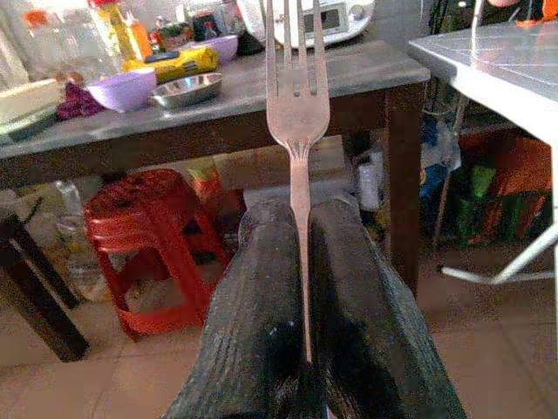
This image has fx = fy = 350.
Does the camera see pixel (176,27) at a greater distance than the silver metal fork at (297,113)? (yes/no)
Yes.
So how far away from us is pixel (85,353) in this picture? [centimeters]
About 114.5 cm.
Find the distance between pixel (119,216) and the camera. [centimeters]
About 90.8 cm.
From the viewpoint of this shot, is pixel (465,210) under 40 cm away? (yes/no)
No.
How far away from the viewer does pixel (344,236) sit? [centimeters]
About 7.5 cm.
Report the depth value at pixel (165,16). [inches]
About 45.4 in.
